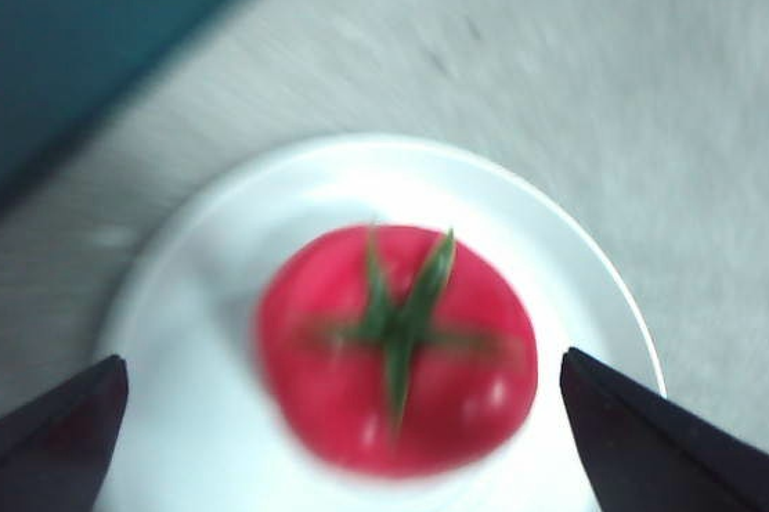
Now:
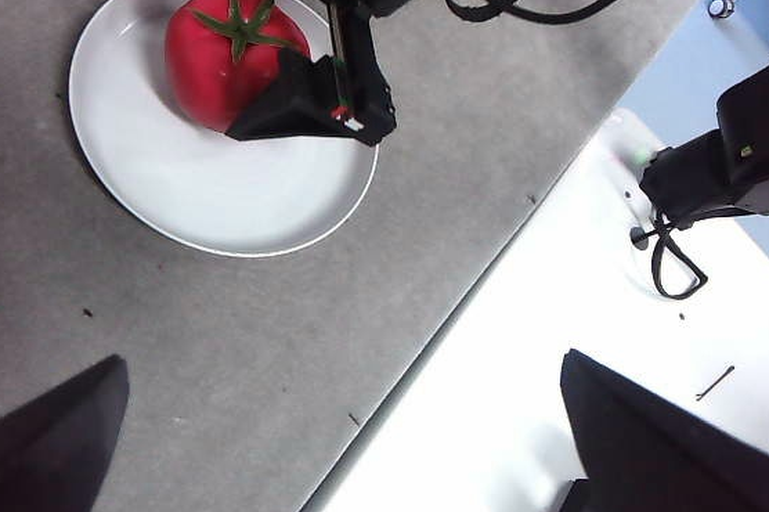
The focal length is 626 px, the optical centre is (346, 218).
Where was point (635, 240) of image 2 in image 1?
out of view
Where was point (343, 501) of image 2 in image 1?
out of view
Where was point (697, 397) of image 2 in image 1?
out of view
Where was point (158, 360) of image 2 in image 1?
out of view
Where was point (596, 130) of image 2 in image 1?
out of view
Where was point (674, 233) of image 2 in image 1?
out of view
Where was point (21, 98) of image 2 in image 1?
hidden
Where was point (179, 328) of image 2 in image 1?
out of view
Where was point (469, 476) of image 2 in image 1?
out of view
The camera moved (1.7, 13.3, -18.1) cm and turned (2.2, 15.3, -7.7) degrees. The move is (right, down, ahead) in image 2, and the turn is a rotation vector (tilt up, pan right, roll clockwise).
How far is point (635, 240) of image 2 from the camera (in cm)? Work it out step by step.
Same point in image 1: out of view, so can't triangulate
Depth ≈ 50.9 cm
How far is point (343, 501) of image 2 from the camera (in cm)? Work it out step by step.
Same point in image 1: out of view, so can't triangulate
Depth ≈ 35.2 cm
